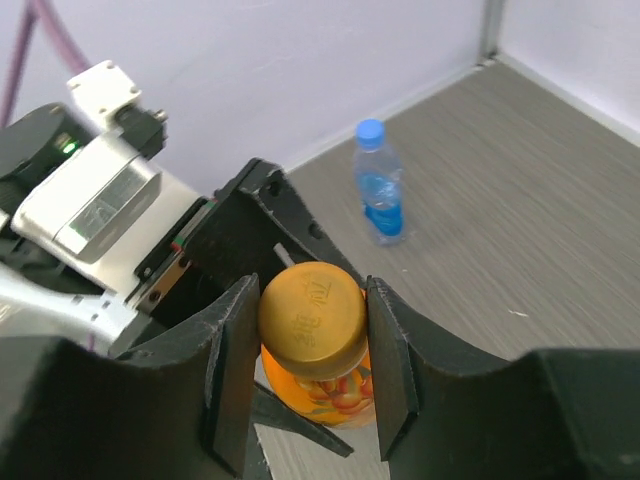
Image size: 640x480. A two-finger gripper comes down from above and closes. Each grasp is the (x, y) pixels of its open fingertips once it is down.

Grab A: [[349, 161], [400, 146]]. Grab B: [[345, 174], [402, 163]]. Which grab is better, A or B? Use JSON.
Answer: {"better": "A", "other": "misses"}

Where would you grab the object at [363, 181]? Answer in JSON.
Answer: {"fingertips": [[340, 155], [403, 148]]}

